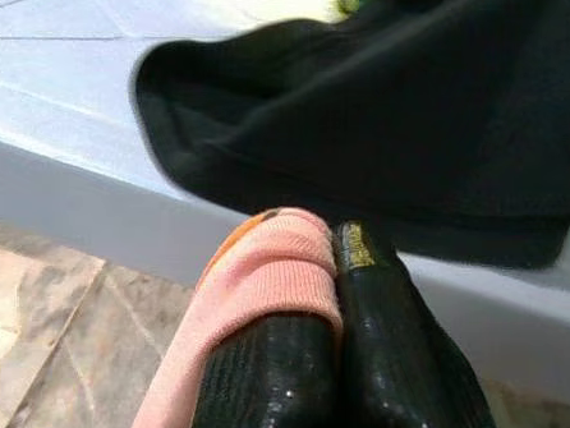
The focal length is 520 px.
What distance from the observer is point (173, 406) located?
68 millimetres

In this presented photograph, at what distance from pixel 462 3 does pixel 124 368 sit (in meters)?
0.935

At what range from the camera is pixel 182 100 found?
217mm

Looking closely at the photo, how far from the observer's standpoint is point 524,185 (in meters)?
0.193

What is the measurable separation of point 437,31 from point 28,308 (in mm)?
1034

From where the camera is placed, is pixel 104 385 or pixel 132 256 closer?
pixel 132 256

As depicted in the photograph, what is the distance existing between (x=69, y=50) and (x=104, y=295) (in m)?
0.907

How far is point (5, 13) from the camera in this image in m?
0.272

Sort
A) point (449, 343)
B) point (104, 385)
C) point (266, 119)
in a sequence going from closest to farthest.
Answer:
point (449, 343)
point (266, 119)
point (104, 385)

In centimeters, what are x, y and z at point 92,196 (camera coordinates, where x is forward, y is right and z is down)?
(18.7, -7.0, -0.7)

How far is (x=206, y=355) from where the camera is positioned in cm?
6.5

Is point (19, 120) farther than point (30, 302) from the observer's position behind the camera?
No

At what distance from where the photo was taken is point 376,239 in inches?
3.37

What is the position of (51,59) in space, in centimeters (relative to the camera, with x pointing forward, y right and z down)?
(24.2, -11.1, -7.3)

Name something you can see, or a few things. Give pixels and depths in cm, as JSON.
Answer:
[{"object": "pink cloth", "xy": [266, 279], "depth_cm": 7.1}]

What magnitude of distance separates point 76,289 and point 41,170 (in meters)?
0.973

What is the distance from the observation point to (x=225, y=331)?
6.5 cm

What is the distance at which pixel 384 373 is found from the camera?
0.059m
